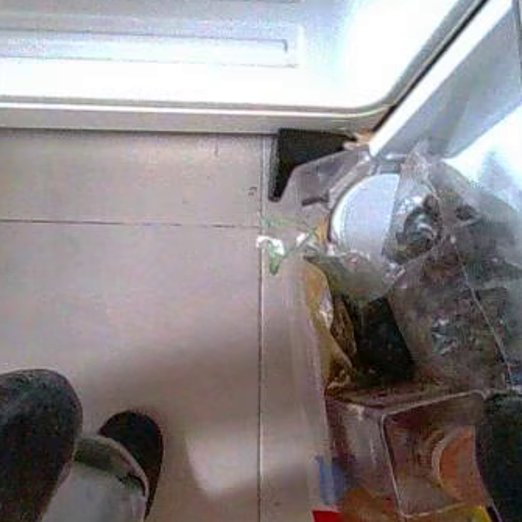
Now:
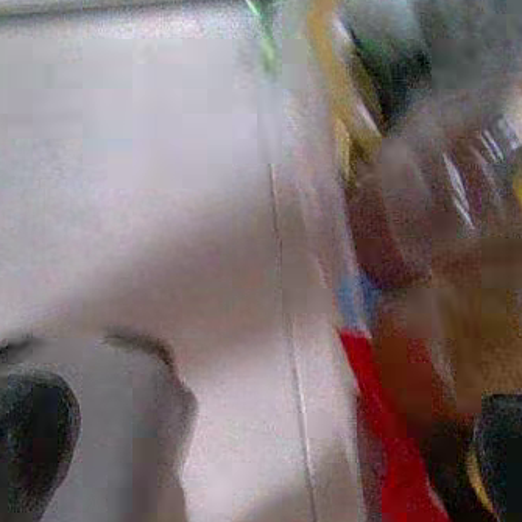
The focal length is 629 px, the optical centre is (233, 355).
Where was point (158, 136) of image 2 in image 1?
[165, 248]
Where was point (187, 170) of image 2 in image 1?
[187, 280]
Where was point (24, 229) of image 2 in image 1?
[40, 313]
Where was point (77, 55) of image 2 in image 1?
[104, 169]
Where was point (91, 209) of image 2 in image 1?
[99, 303]
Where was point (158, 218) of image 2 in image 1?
[156, 318]
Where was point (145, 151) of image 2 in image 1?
[152, 260]
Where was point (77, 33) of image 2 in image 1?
[106, 151]
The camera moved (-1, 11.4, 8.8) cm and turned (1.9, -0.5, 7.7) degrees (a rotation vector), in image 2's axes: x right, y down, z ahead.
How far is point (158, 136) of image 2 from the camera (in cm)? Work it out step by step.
Same point in image 1: (165, 248)
Lens distortion: small
Without the rotation = (165, 248) rotated by (-1.9, 0.5, -7.7) degrees = (159, 279)
Parallax in y = 279 - 136 = 143 px
Pixels from centre = 279 - 355 = -76 px
Depth = (focal length * move down - pixels from centre * move ahead) / parallax = (629 * 11.4 - (-76) * 8.8) / 143 = (7170.6 - (-668.8)) / 143 = 7839.4 / 143 = 54.8 cm
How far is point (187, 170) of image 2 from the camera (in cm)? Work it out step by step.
Same point in image 1: (187, 280)
Lens distortion: small
Without the rotation = (187, 280) rotated by (-1.9, 0.5, -7.7) degrees = (184, 307)
Parallax in y = 307 - 170 = 137 px
Pixels from centre = 307 - 355 = -48 px
Depth = (focal length * move down - pixels from centre * move ahead) / parallax = (629 * 11.4 - (-48) * 8.8) / 137 = (7170.6 - (-422.4)) / 137 = 7593 / 137 = 55.4 cm
